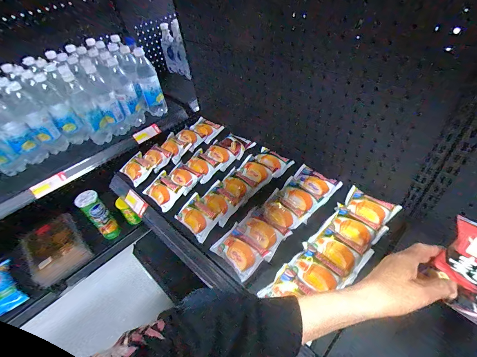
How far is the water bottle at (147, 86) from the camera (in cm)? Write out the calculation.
Endpoints: (137, 46), (160, 116)
Real size ≈ 25.1 cm
Size in pixels = sqrt((160 - 137)^2 + (116 - 46)^2) = 74 px
Focal length ≈ 250 px
Depth = focal length * real size / size in pixels = 250 * 25.1 / 74 = 84.8 cm
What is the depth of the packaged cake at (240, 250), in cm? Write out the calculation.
Endpoints: (223, 236), (256, 270)
Real size ≈ 9.5 cm
Size in pixels = sqrt((256 - 223)^2 + (270 - 236)^2) = 47 px
Depth = focal length * real size / size in pixels = 250 * 9.5 / 47 = 50.5 cm
